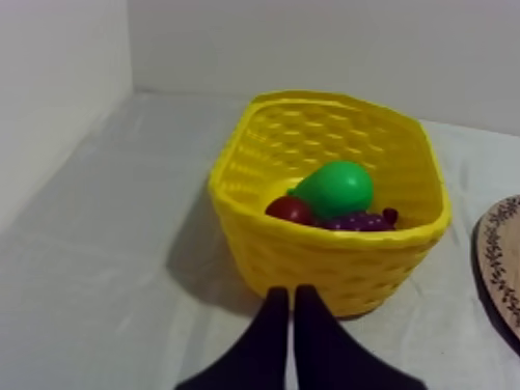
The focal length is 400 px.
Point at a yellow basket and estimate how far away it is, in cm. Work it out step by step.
Pixel: (349, 272)
Opposite edges: (212, 169), (442, 234)
Apparent size = √((442 - 212)² + (234 - 169)²) = 239 px
True size ≈ 18.2 cm
Depth = focal length × true size / apparent size = 400 × 18.2 / 239 = 30.5 cm
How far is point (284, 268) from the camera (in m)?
0.290
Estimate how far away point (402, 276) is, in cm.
30.6
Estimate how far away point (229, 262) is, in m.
0.385
